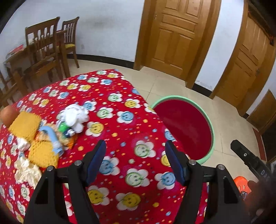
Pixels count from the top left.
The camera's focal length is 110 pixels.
Estimate how far from the lens the red flowered tablecloth at (120, 131) is.
A: 0.214 m
B: 0.150 m
C: 0.073 m
D: 0.105 m
Answer: A
Estimate depth: the surface at (164, 66).
A: 0.748 m
B: 0.344 m
C: 1.624 m
Answer: C
Quick one: depth of the green wrapper at (63, 128)?
A: 0.109 m
B: 0.158 m
Answer: B
